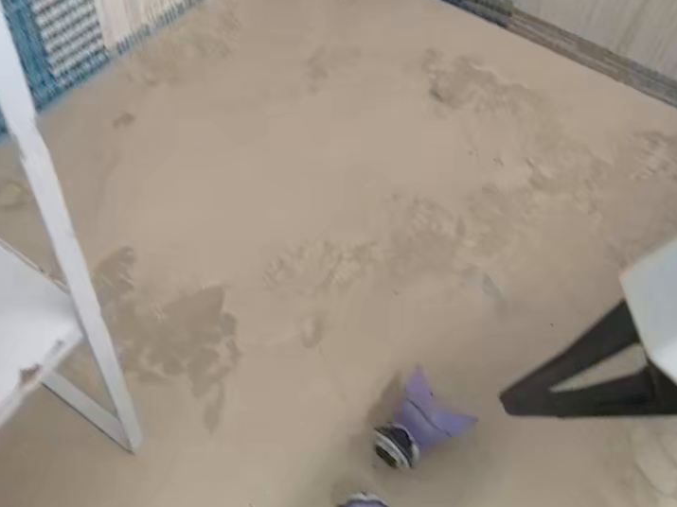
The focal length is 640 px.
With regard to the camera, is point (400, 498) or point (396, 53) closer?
point (400, 498)

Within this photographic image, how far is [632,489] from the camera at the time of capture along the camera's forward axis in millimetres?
452

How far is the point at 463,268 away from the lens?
54.5 centimetres

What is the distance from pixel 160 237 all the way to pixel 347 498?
253 mm

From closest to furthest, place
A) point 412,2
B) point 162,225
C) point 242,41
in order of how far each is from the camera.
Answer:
1. point 162,225
2. point 242,41
3. point 412,2

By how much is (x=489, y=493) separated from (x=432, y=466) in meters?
0.040

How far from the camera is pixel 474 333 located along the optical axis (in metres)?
0.510

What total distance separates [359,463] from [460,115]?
35.7 centimetres

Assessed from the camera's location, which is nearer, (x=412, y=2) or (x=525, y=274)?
(x=525, y=274)

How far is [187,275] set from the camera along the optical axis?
20.15 inches

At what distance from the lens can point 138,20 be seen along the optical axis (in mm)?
696

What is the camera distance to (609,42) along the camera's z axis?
75.2cm

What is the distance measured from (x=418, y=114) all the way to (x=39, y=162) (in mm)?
479

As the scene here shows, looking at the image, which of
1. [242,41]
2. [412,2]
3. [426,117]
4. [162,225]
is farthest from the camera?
[412,2]

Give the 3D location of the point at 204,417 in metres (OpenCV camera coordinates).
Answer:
(-0.098, 0.110, 0.444)

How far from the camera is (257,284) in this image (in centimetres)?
51.4

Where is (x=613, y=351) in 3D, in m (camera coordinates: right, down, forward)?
(0.106, 0.037, 0.264)

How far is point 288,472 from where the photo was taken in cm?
42.9

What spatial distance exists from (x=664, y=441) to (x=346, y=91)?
0.403 metres

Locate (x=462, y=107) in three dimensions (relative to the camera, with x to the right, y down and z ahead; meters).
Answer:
(0.119, -0.137, 0.664)

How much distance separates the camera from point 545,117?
0.665m

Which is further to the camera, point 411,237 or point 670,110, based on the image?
point 670,110

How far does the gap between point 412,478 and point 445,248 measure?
7.57 inches
